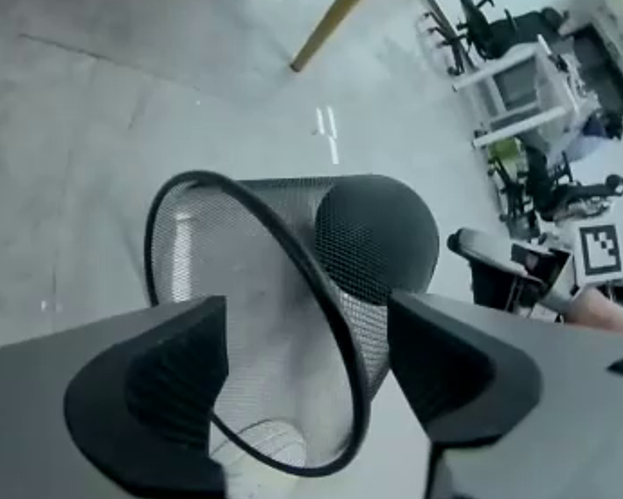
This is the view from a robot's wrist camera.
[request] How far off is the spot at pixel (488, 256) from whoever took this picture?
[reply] 25.9 cm
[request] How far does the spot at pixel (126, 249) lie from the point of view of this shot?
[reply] 24.9 cm
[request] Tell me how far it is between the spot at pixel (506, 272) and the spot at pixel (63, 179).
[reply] 47.1 cm
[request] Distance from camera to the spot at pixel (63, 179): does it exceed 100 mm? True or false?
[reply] True
